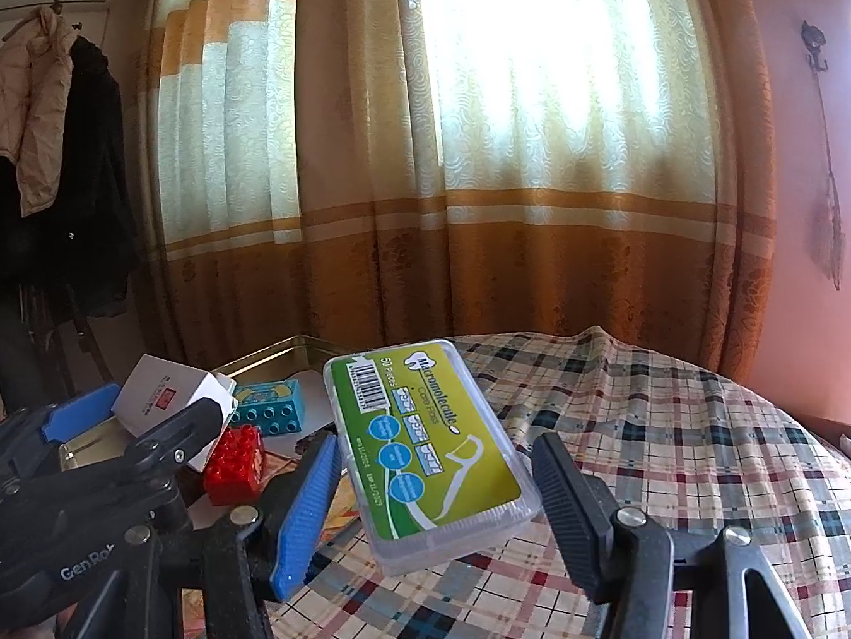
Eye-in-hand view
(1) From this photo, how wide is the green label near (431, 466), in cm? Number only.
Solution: 4.0
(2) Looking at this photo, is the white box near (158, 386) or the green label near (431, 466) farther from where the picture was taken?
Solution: white box
